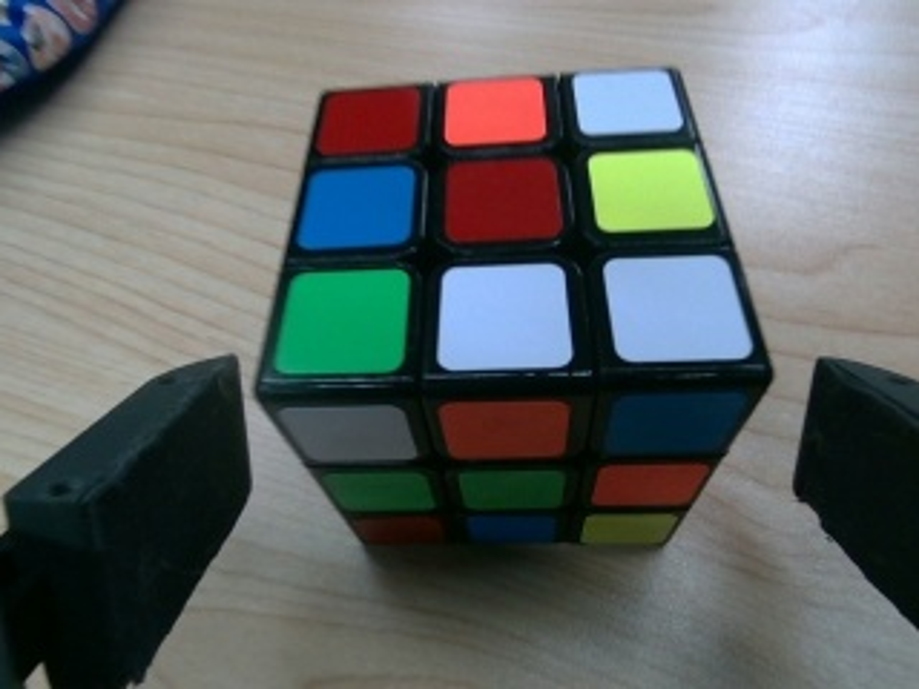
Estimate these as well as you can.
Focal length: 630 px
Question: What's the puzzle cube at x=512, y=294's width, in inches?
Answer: around 2.1 in

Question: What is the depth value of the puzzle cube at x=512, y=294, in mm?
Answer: around 71 mm

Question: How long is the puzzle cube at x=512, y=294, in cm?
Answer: around 7.6 cm

